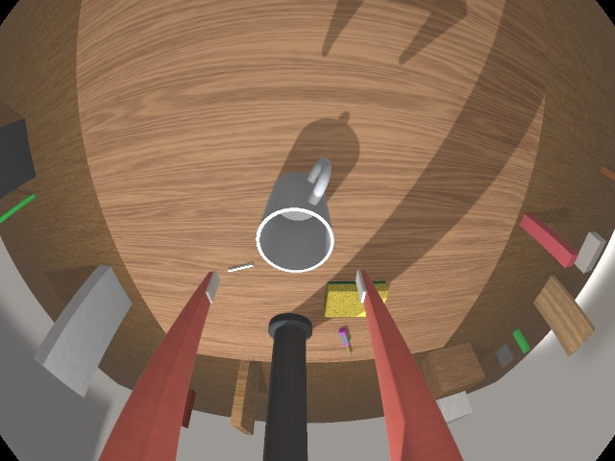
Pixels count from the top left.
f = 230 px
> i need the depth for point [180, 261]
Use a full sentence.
The distance between the lens and point [180, 261] is 0.357 m.
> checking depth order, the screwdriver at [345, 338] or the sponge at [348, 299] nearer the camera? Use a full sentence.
The nearer to the camera, of the screwdriver at [345, 338] and the sponge at [348, 299], is the sponge.
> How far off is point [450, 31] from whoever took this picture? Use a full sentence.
The estimated depth of point [450, 31] from the camera is 0.173 m.
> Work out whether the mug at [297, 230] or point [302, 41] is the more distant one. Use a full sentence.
Of the two, the mug at [297, 230] and point [302, 41], the farther is the mug at [297, 230].
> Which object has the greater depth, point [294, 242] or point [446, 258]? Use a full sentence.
Ranking point [294, 242] and point [446, 258] by depth, the farther comes out as point [446, 258].
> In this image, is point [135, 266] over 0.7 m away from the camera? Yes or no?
no
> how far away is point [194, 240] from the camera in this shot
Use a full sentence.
The picture puts point [194, 240] at a depth of 0.334 m.
